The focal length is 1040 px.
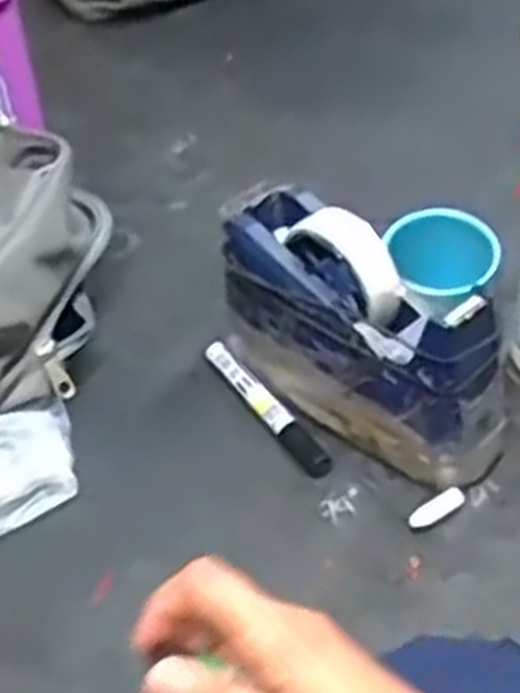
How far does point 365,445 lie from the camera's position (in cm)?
64.7

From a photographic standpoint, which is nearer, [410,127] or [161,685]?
[161,685]

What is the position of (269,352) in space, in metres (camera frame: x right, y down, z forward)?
(0.007, 0.005, 0.684)

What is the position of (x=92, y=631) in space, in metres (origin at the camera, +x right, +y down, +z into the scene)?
(-0.093, 0.158, 0.569)

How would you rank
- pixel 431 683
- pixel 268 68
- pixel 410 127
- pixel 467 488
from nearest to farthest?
pixel 431 683 < pixel 467 488 < pixel 410 127 < pixel 268 68

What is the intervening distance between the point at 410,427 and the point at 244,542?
0.120 metres

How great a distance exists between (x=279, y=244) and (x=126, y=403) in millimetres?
148

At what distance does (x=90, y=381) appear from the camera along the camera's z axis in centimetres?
70.7

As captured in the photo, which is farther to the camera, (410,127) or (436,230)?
(410,127)

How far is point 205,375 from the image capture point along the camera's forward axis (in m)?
0.718

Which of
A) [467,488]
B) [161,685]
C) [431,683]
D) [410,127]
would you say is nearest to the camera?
[161,685]

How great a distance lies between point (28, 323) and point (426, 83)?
0.459m

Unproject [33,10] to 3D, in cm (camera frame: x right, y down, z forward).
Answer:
(-24.2, -35.7, 117.4)

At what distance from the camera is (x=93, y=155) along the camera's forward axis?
94.9cm

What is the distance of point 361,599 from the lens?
1.902ft

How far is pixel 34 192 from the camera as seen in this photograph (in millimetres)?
666

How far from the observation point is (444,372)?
581 millimetres

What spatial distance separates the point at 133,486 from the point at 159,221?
0.929ft

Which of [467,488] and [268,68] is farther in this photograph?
[268,68]

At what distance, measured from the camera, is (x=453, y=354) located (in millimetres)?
575

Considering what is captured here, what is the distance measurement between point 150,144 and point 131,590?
19.04 inches

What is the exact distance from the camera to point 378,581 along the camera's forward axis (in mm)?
586

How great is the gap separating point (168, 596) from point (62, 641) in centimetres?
21.3
